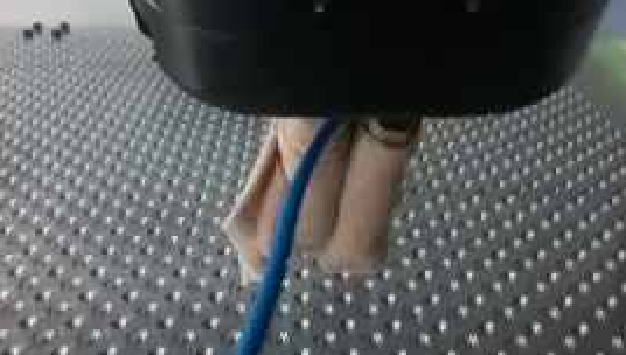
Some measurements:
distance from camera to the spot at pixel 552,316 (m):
0.318
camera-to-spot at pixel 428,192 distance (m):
0.424
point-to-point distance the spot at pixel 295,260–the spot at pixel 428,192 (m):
0.109
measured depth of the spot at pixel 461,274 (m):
0.348
